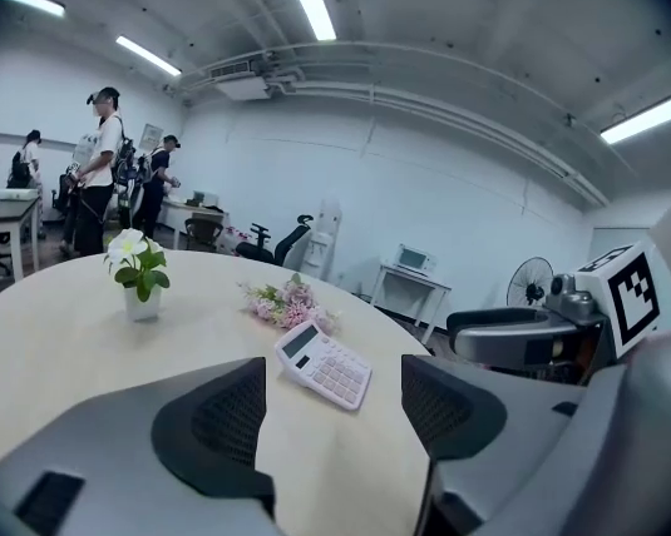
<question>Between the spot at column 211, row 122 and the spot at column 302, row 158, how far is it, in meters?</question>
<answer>2.54 m</answer>
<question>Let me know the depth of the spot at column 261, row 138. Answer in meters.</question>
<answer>2.84 m</answer>
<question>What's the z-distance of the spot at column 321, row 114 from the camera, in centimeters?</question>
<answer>259 cm</answer>
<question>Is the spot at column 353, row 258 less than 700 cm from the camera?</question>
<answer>Yes</answer>
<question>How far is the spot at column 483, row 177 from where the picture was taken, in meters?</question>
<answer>2.24 m</answer>
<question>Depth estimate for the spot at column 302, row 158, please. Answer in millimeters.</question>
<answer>2739 mm</answer>
